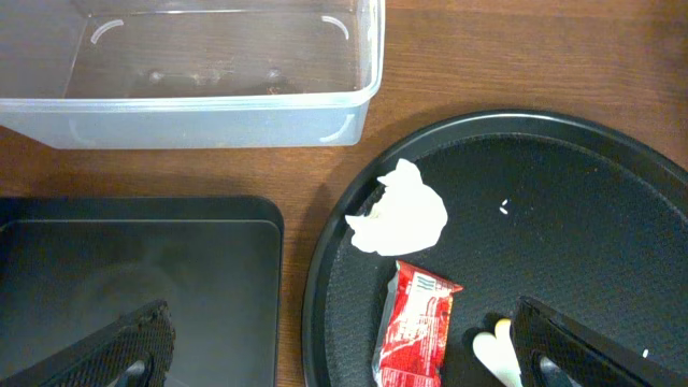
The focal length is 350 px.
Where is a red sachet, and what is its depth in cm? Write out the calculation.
Pixel: (414, 326)
Edge pixels: (382, 322), (446, 336)
Apparent size = sqrt((446 - 382)^2 + (336 - 322)^2) = 66 px
True size: about 5.0 cm
Depth = focal length * true size / apparent size = 350 * 5.0 / 66 = 26.5 cm
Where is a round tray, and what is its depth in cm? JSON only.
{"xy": [584, 248], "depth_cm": 29.3}
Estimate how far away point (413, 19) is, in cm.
37.6
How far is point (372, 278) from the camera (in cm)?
28.5
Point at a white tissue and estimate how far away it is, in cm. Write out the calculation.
Pixel: (400, 229)
Edge pixels: (362, 250), (431, 189)
Apparent size = sqrt((431 - 362)^2 + (250 - 189)^2) = 92 px
True size: about 7.2 cm
Depth = focal length * true size / apparent size = 350 * 7.2 / 92 = 27.4 cm
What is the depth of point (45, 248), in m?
0.298
